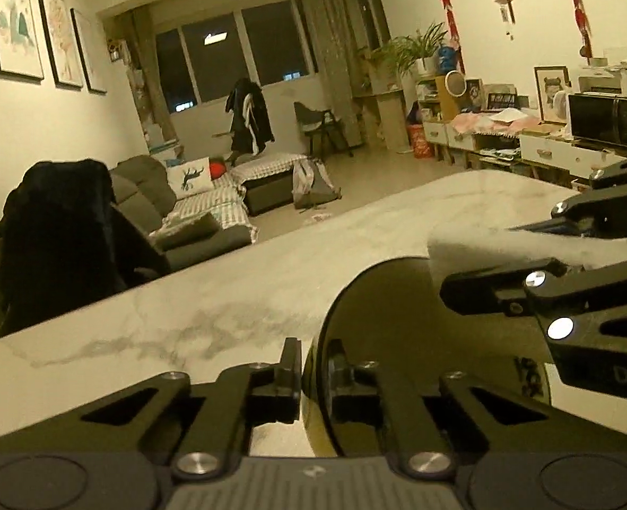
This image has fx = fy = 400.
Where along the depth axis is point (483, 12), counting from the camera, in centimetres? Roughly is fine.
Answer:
283 cm.
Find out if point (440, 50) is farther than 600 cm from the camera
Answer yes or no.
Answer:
No.
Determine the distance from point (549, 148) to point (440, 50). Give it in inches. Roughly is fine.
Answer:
77 in.
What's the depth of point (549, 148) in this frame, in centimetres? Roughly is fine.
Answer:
230 cm.
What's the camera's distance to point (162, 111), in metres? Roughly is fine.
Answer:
4.82 m.
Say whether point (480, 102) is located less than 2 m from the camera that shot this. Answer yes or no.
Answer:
No.
